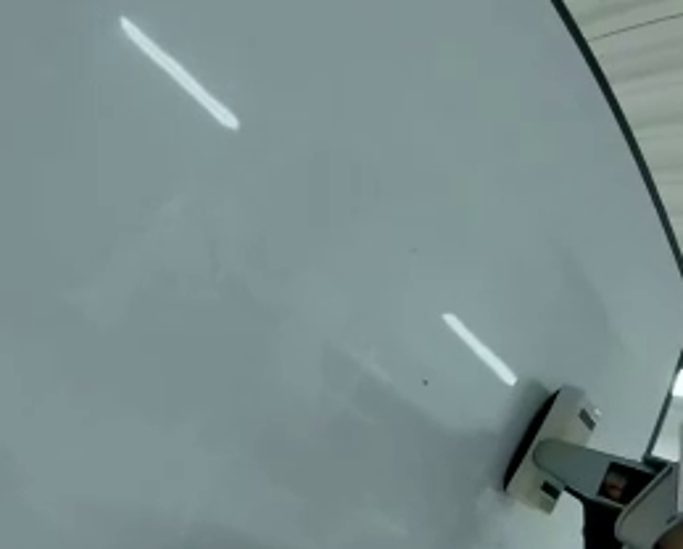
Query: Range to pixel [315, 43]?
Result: 258 millimetres
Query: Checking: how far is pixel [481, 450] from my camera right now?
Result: 291 millimetres
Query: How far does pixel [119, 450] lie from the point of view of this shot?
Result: 199 millimetres
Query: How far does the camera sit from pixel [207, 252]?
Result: 227 millimetres
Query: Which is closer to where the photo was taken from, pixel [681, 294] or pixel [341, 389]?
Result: pixel [341, 389]
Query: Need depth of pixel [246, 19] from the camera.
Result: 241 millimetres
